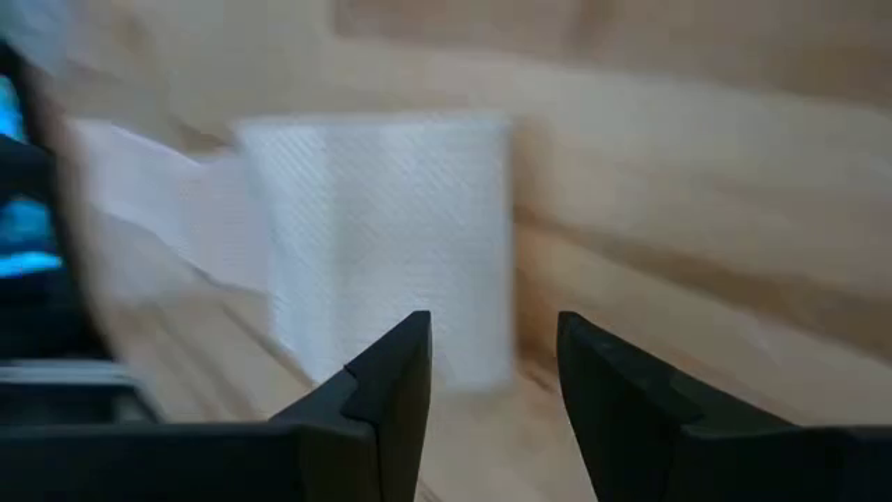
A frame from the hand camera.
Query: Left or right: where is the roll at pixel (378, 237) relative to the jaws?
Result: It's left for the roll at pixel (378, 237).
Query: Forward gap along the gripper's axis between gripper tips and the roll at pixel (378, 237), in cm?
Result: 4.1 centimetres forward.
